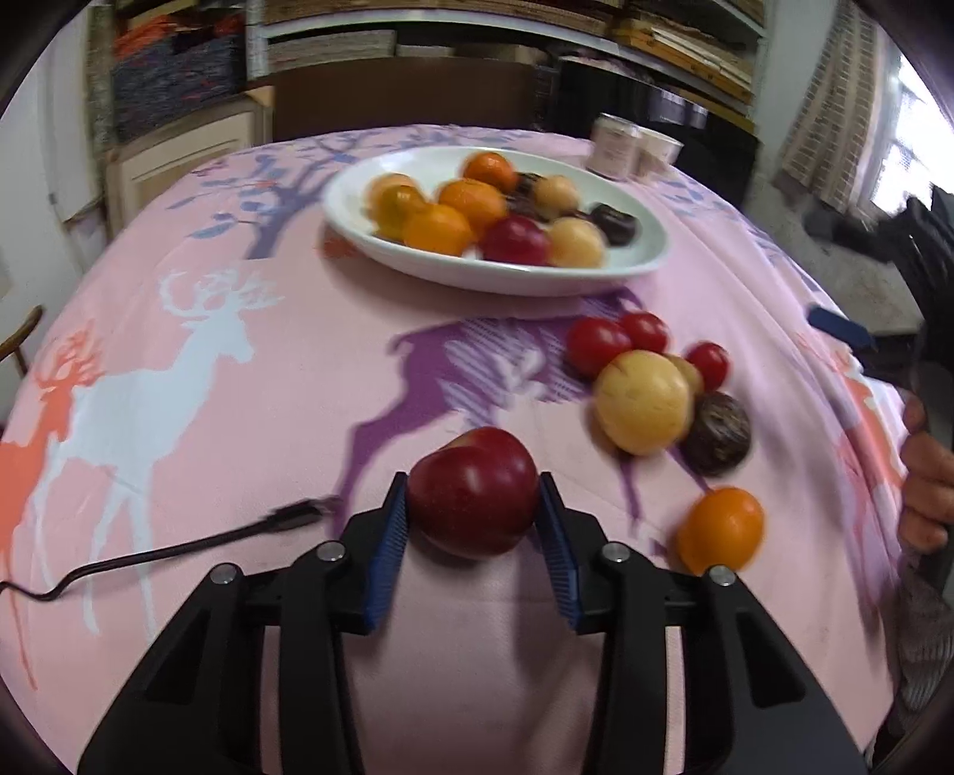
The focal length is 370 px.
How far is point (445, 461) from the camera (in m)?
0.101
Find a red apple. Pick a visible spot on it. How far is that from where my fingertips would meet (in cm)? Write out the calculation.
Where the fingertips would meet: pixel (471, 488), depth ≈ 13.1 cm
Red apple: pixel (474, 492), depth ≈ 9.5 cm
Ahead = object depth − fingertip depth = 9.5 − 13.1 = -3.6 cm
Right of the fingertips ≈ 0.1 cm
Down from the fingertips ≈ -0.8 cm
Distance = √(ahead² + right² + down²) = √((-3.6)² + 0.1² + (-0.8)²) = 3.7 cm
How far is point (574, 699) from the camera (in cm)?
8.5
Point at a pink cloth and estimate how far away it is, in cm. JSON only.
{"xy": [239, 453], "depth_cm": 12.8}
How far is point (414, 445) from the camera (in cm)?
14.3
